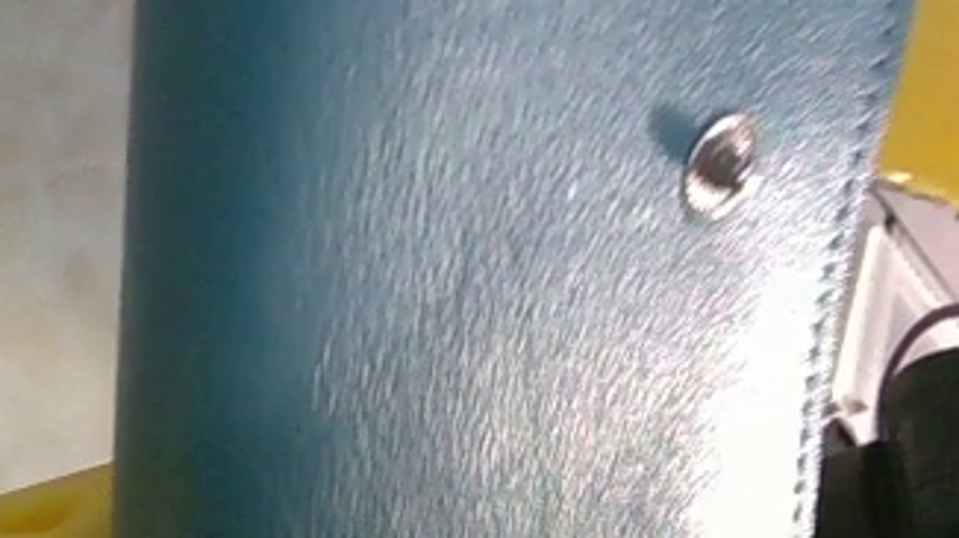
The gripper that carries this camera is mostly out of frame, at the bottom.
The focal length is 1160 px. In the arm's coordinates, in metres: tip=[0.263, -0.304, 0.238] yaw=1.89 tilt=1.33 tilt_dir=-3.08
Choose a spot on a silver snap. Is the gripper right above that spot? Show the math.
Silver snap: at (719, 174)
Going straight down, the gripper lands at: (587, 525)
Gap right in the picture ≈ -0.015 m (as if seen from straight overhead; perspective puts the point's pixel right of the landing spot)
Gap up in the picture ≈ 0.013 m
Picture right, in the arm's axes = (cos(yaw), sin(yaw)) = (cos(1.89), sin(1.89)) = (-0.314, 0.949)
Picture up, in the arm's axes = (-sin(yaw), cos(yaw)) = (-0.949, -0.314)
Move = gap right × picture right + gap up × picture up = -0.015 × (-0.314, 0.949) + 0.013 × (-0.949, -0.314) = (-0.008, -0.018) m
Goal = tip + move = (0.263, -0.304) + (-0.008, -0.018) = (0.255, -0.322) m
Distance to move = √((-0.008)² + (-0.018)²) = 0.01970 m
Lined up (within 0.02 m)? 0.01970 < 0.02, so yes
